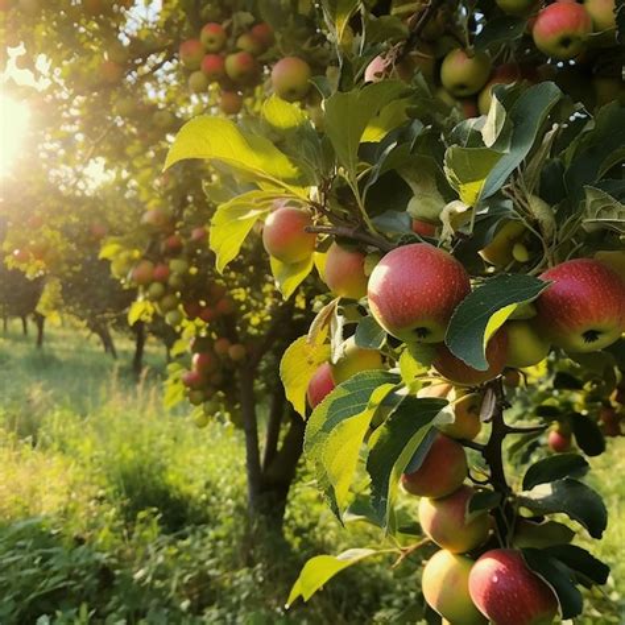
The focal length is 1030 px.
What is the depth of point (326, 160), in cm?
82.3
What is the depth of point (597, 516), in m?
0.905
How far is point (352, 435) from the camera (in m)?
0.736
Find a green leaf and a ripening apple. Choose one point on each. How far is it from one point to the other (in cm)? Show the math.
Green leaf: at (343, 431), depth ~ 73.5 cm
Ripening apple: at (417, 292), depth ~ 70.5 cm
Difference in the image plane ~ 11.1 cm
Depth difference = 73.5 - 70.5 = 3.0 cm
Straight-line distance = sqrt(difference in the image plane**2 + depth difference**2) = sqrt(11.1**2 + 3.0**2) = 11.5 cm
